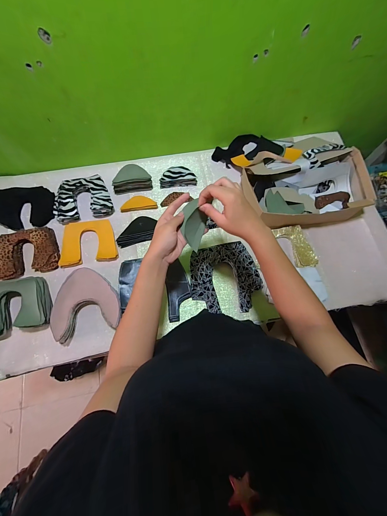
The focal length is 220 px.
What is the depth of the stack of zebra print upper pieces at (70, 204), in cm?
65.2
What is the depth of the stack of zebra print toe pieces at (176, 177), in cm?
69.5
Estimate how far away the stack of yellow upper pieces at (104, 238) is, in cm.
62.1
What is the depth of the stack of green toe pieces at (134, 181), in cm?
66.8
